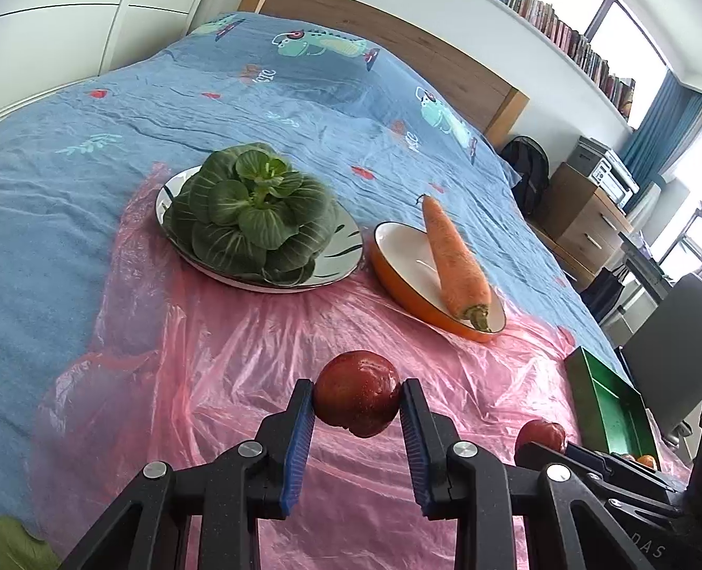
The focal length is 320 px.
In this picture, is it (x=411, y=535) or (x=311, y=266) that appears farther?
(x=311, y=266)

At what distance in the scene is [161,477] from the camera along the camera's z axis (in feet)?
0.19

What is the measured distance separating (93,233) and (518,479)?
27.5 centimetres

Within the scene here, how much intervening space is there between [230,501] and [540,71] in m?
2.03

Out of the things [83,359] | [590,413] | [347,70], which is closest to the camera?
[83,359]

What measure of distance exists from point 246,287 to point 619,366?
0.74 metres

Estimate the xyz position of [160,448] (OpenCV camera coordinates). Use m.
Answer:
(-0.088, 0.073, 0.115)

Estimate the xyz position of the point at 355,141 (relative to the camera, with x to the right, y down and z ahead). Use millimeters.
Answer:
(10, -315, 657)

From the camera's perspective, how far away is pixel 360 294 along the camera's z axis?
0.874 feet

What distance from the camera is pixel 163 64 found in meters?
0.65

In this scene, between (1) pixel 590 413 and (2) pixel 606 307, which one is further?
(2) pixel 606 307

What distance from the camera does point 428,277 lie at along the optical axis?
354 millimetres

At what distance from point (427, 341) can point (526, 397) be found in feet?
0.37

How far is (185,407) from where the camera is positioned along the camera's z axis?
0.14 meters

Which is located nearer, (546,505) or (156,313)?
(546,505)

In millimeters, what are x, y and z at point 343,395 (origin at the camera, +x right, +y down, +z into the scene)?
(-3, 36, 101)

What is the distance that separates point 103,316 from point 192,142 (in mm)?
294

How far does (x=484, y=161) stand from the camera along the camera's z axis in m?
1.19

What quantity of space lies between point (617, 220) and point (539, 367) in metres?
1.78

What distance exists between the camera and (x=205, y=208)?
0.623ft

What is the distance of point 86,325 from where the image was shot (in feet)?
0.45

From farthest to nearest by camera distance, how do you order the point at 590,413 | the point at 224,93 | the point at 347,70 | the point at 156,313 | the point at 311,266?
the point at 347,70, the point at 224,93, the point at 590,413, the point at 311,266, the point at 156,313

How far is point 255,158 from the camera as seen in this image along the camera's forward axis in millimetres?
195
